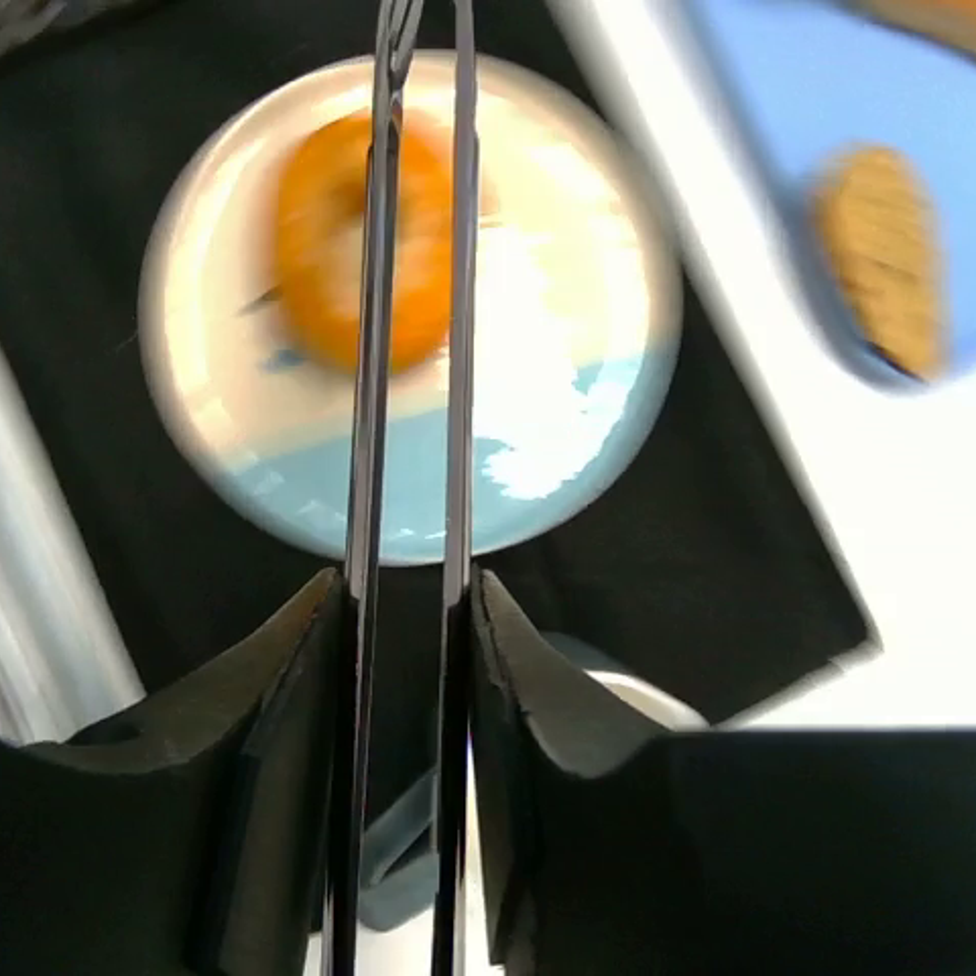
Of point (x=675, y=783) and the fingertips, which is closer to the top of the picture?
The fingertips.
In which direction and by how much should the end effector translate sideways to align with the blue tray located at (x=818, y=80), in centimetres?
Right by 17.5 cm.
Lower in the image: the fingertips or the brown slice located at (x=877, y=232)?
The fingertips.
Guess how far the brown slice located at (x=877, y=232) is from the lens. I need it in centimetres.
33.0 cm.
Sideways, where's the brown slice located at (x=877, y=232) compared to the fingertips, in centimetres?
Right by 18.7 cm.
